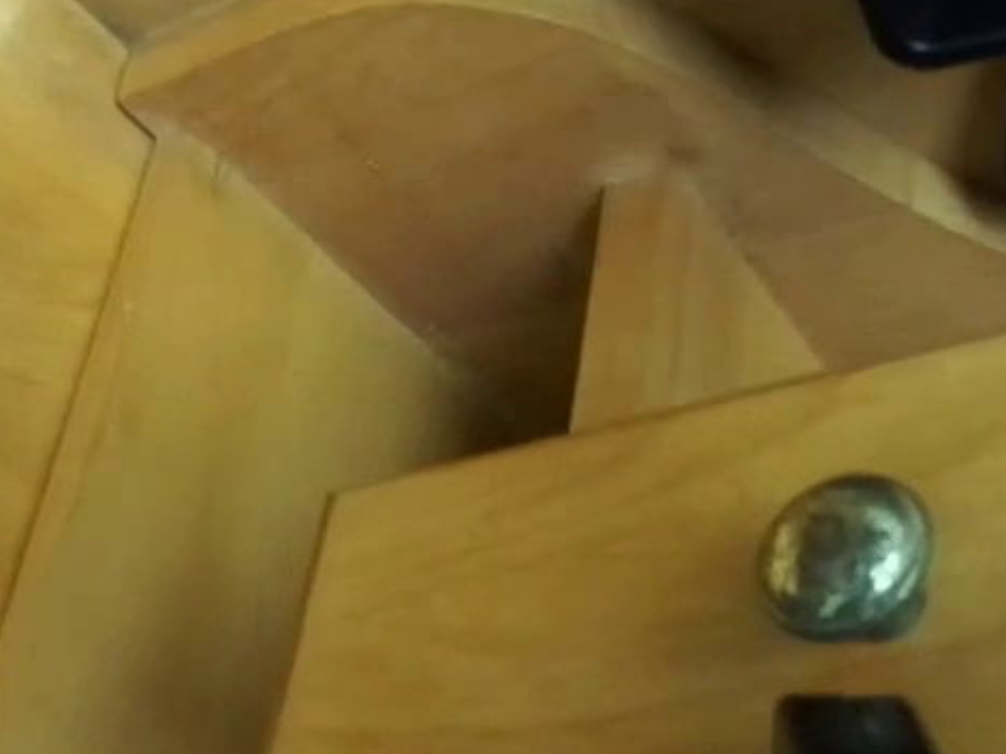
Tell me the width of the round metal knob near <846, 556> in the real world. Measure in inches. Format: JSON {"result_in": 0.8}
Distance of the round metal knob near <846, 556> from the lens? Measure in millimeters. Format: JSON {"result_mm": 189}
